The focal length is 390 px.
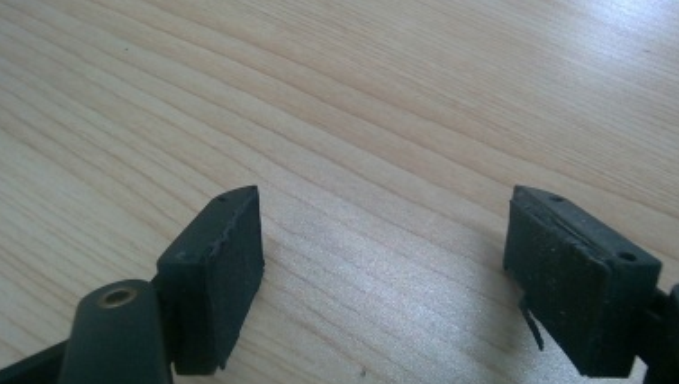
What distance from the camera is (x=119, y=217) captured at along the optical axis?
0.388 ft

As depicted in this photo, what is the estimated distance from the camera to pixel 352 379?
9.5 cm

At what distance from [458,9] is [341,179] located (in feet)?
0.307

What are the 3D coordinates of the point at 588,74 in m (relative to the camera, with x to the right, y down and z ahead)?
(0.091, -0.043, 0.139)

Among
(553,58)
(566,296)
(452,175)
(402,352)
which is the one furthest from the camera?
(553,58)

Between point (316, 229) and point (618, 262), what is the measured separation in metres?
0.074

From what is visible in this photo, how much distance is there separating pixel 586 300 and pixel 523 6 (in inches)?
5.47

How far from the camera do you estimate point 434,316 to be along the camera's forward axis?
0.332 feet

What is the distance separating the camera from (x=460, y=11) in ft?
0.520

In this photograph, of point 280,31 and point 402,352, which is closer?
point 402,352

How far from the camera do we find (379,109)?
13.5 centimetres

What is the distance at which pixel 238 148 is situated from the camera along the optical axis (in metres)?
0.129

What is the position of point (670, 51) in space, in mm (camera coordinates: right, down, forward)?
(126, -53, 144)

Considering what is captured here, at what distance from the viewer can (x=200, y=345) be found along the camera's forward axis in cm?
6.6

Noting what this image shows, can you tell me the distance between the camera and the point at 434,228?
4.44 inches

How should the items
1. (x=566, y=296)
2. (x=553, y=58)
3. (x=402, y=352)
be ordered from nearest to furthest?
(x=566, y=296) → (x=402, y=352) → (x=553, y=58)

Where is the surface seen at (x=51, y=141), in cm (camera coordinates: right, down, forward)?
(-9.6, -1.7, 13.3)

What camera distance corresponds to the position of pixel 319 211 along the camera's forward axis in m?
0.117

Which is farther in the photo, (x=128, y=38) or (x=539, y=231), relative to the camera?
(x=128, y=38)

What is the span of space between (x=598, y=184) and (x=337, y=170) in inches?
3.17

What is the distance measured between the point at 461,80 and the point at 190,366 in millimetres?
123

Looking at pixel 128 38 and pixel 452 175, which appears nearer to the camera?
pixel 452 175

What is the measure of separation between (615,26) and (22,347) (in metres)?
0.224
